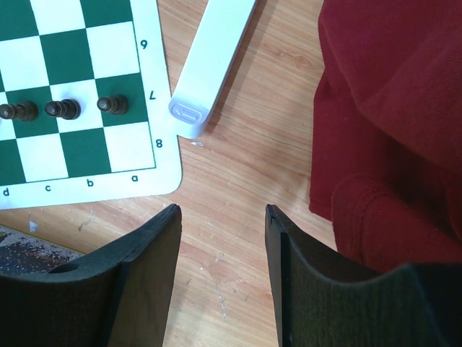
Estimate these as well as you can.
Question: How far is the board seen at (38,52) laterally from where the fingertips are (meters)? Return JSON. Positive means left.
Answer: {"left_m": 0.144}

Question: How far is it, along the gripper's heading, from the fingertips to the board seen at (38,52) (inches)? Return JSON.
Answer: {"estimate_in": 5.5}

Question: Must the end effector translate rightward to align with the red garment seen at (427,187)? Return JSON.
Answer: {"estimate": true}

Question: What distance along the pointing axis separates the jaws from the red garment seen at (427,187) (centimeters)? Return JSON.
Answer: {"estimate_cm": 3.1}

